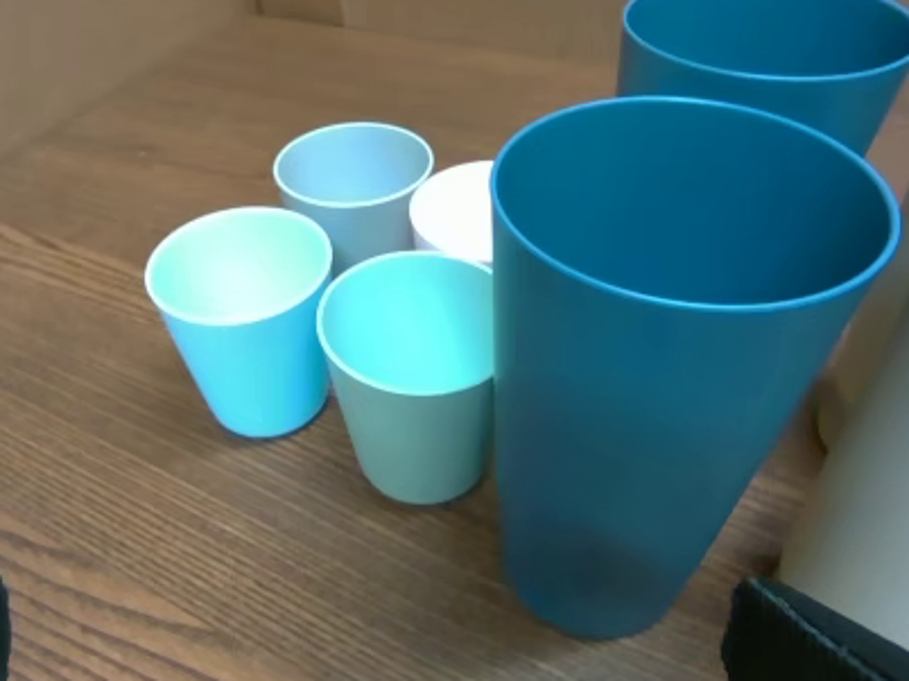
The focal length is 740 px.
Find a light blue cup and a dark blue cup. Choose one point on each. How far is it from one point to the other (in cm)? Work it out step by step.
Light blue cup: at (238, 270), depth ~ 33.7 cm
Dark blue cup: at (699, 222), depth ~ 21.8 cm
Offset across the image ~ 15.9 cm
Depth offset = 33.7 - 21.8 = 11.9 cm
Straight-line distance = sqrt(offset across the image**2 + depth offset**2) = sqrt(15.9**2 + 11.9**2) = 19.9 cm
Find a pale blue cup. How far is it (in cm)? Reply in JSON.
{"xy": [353, 168], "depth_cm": 38.7}
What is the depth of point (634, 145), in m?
0.212
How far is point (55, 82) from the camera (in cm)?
57.8
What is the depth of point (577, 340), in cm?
16.5
